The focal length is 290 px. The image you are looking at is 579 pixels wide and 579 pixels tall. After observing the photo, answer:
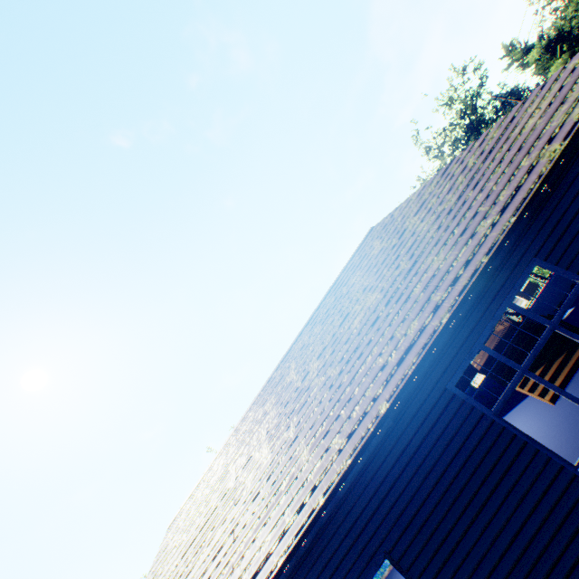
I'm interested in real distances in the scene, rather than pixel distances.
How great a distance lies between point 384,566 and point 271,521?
35.4 feet

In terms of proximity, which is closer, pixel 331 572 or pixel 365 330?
pixel 331 572

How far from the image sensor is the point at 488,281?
204 inches

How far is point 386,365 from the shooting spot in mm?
6109

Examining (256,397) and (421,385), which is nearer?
(421,385)

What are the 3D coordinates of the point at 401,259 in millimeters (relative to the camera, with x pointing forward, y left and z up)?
(8305, -3205, 869)

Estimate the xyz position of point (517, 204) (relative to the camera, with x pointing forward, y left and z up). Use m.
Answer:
(5.57, -4.38, 1.63)

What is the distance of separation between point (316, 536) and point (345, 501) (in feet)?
2.49

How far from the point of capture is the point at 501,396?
4977mm

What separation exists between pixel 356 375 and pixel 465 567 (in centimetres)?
347

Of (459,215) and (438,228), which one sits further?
(438,228)

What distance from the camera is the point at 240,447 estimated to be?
10430mm

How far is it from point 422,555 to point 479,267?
16.7 feet

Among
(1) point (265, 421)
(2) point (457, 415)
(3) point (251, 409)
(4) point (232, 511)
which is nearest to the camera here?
(2) point (457, 415)

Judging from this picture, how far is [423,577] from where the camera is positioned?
15.6 ft

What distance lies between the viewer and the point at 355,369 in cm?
703

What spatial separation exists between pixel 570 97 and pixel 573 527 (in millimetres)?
7951

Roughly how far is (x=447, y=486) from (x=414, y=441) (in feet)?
2.61

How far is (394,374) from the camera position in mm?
5719

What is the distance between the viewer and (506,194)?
6016 millimetres

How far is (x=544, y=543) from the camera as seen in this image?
4.33m

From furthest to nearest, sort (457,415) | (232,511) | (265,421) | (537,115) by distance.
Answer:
(265,421) → (232,511) → (537,115) → (457,415)

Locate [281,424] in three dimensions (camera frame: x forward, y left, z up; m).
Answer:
(8.66, 0.23, -4.04)
